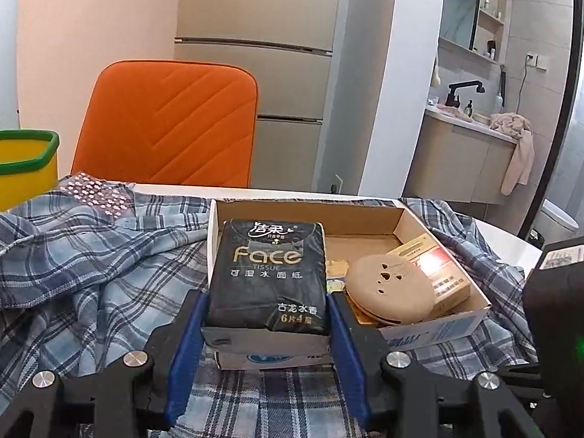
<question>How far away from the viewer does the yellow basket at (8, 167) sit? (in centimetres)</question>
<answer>roughly 26.6 cm</answer>
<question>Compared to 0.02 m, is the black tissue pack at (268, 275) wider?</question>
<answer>yes</answer>
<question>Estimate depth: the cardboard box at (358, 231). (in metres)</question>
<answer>roughly 0.385 m</answer>
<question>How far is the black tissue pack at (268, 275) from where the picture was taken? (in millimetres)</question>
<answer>roughly 124 mm</answer>
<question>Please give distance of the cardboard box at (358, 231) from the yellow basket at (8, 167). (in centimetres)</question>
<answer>roughly 42.1 cm</answer>
